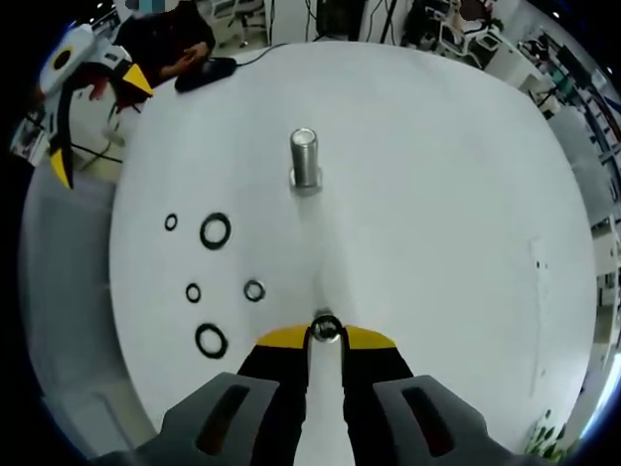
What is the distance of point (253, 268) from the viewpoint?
0.573ft

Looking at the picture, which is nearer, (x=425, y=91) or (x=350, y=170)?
(x=350, y=170)

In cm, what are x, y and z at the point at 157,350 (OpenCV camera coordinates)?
(-16.2, 12.2, 15.2)

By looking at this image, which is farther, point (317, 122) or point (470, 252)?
point (317, 122)

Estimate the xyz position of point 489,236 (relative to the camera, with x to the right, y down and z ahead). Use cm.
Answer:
(20.7, 0.4, 18.0)

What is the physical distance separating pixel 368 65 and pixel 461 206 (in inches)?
10.33

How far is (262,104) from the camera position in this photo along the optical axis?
22.5cm

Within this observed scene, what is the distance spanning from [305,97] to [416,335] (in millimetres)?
291

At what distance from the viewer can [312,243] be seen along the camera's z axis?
0.18 meters

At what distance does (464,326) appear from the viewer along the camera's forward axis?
0.514 feet

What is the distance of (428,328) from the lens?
158mm

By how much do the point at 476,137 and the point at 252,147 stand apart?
31.4 centimetres

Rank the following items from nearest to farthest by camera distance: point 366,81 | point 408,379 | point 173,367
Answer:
1. point 408,379
2. point 173,367
3. point 366,81

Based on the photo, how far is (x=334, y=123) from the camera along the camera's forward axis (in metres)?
0.21

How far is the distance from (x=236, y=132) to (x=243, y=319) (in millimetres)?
197

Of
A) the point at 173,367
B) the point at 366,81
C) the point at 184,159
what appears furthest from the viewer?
the point at 366,81

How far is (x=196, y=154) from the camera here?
207mm

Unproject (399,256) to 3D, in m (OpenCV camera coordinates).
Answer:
(0.080, 0.021, 0.176)

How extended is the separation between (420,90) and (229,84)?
291 mm

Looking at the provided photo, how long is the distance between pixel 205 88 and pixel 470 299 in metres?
0.45

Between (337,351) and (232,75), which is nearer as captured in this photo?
(337,351)

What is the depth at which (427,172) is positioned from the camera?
7.84 inches

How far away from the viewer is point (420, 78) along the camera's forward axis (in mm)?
250
